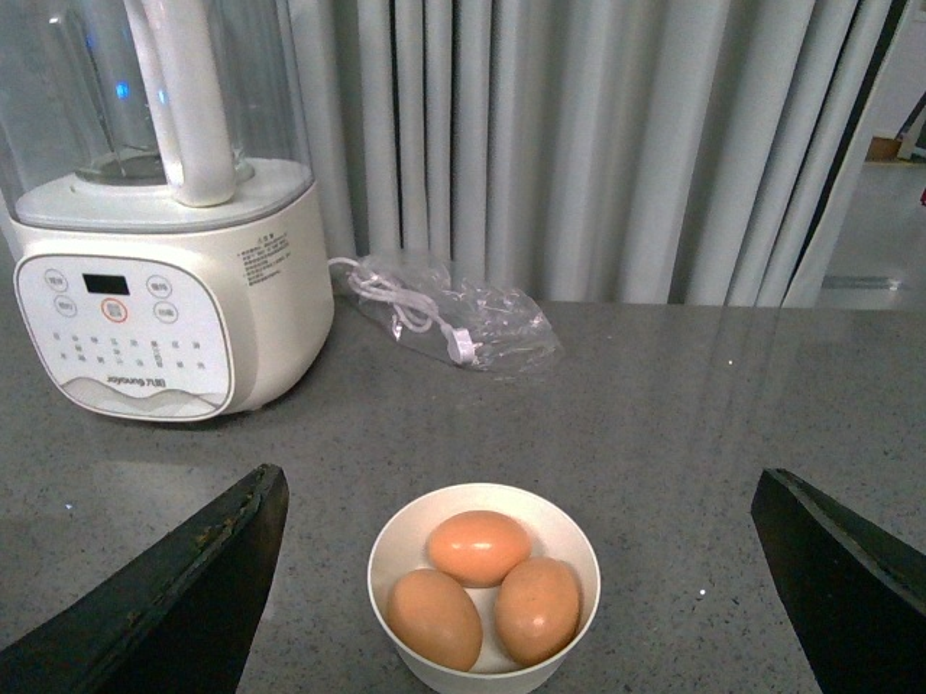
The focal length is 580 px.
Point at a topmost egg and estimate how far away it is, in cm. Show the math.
Location: (478, 545)
Endpoints: (452, 517), (504, 575)
Size in pixels = sqrt((504 - 452)^2 + (575 - 517)^2) = 78 px
Actual size: about 4.4 cm
Depth = focal length * actual size / size in pixels = 580 * 4.4 / 78 = 32.7 cm
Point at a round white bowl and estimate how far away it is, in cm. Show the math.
Location: (400, 553)
Endpoints: (368, 588), (599, 588)
Size in pixels = 599 - 368 = 231 px
Actual size: about 11.6 cm
Depth = focal length * actual size / size in pixels = 580 * 11.6 / 231 = 29.1 cm
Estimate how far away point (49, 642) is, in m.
0.060
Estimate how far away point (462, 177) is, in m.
0.606
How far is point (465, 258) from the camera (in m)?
0.660
